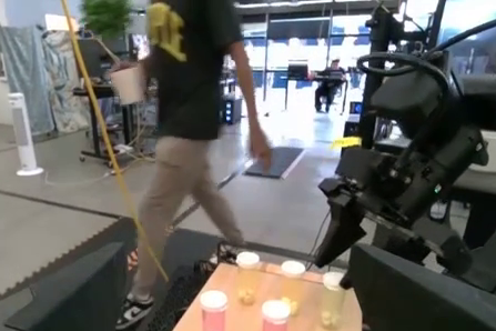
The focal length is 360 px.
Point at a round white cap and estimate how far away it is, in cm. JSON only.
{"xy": [213, 298], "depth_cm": 35.5}
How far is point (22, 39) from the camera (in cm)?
485.2
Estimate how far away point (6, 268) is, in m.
2.36
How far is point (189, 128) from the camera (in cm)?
140.0
